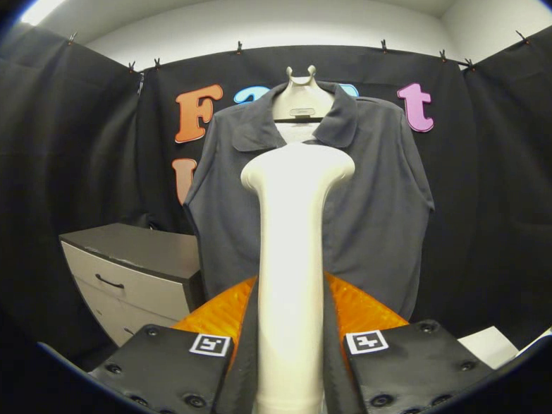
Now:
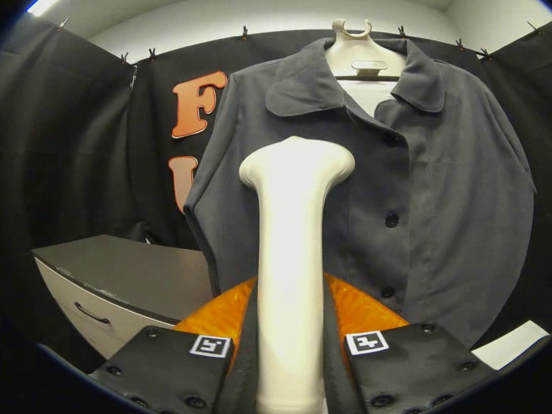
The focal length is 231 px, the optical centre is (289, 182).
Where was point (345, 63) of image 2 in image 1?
[287, 109]
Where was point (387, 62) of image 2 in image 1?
[316, 108]
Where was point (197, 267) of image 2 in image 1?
[193, 249]
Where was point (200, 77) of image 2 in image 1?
[199, 89]
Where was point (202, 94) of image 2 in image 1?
[201, 104]
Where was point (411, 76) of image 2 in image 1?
[329, 119]
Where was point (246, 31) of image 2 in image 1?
[240, 46]
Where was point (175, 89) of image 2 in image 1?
[178, 98]
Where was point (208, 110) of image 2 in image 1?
[206, 119]
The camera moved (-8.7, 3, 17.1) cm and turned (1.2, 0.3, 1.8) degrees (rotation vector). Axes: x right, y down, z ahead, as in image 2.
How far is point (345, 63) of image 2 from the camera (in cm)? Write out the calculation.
In image 1: (287, 109)
Lens distortion: too large to triangulate
Estimated depth ≈ 27.8 cm
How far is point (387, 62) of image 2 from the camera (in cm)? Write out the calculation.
In image 1: (316, 108)
Lens distortion: too large to triangulate
Estimated depth ≈ 26.5 cm
